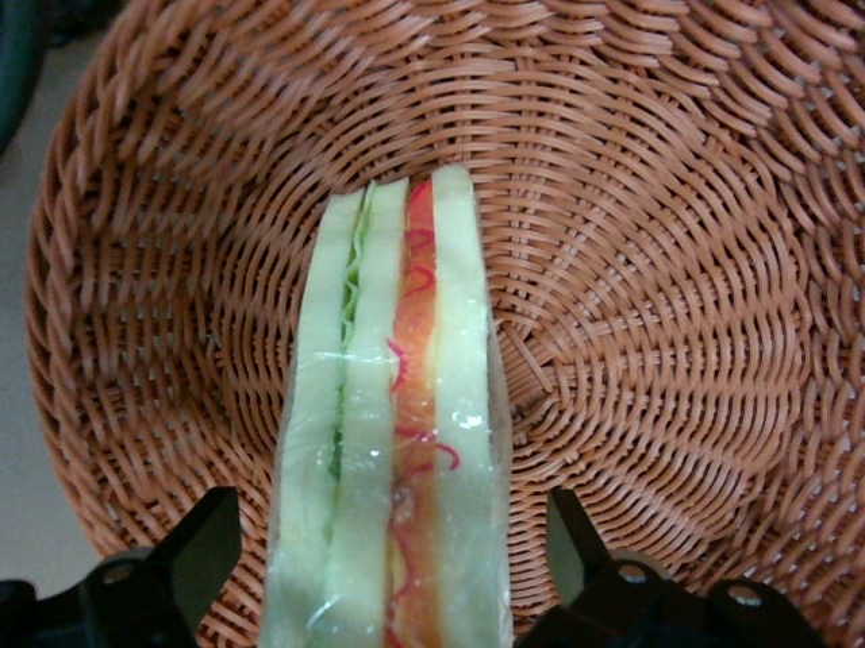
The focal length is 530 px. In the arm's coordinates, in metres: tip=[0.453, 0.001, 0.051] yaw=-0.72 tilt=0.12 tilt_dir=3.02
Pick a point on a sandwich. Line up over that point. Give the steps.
Sandwich: pixel (392, 446)
Going straight down, the gripper lands at: (413, 445)
Gap right in the image: about 0.006 m (measured parallel to the ground, though from here the point appears left of the landing spot)
Gap up in the image: about 0.037 m
Image right, in the arm's axes = (cos(yaw), sin(yaw)) = (cos(-0.72), sin(-0.72)) = (0.752, -0.659)
Image up, in the arm's axes = (-sin(yaw), cos(yaw)) = (0.659, 0.752)
Move = gap right * image right + gap up * image up = 0.006 * (0.752, -0.659) + 0.037 * (0.659, 0.752) = (0.029, 0.024) m
Target = tip + move = (0.453, 0.001) + (0.029, 0.024) = (0.482, 0.025) m
Length of the move = sqrt(0.029^2 + 0.024^2) = 0.038 m
Lined up before moving (within 0.02 m)? 0.038 >= 0.02, so no
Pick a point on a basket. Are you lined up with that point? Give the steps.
Basket: pixel (649, 296)
Going straight down, the gripper lands at: (413, 445)
Gap right in the image: about 0.080 m
Gap up in the image: about 0.060 m
Image right, in the arm's axes = (cos(yaw), sin(yaw)) = (cos(-0.72), sin(-0.72)) = (0.752, -0.659)
Image up, in the arm's axes = (-sin(yaw), cos(yaw)) = (0.659, 0.752)
Move = gap right * image right + gap up * image up = 0.080 * (0.752, -0.659) + 0.060 * (0.659, 0.752) = (0.100, -0.008) m
Target = tip + move = (0.453, 0.001) + (0.100, -0.008) = (0.553, -0.007) m
Length of the move = sqrt(0.100^2 + (-0.008)^2) = 0.100 m
Lined up (within 0.02 m)? 0.100 >= 0.02, so no
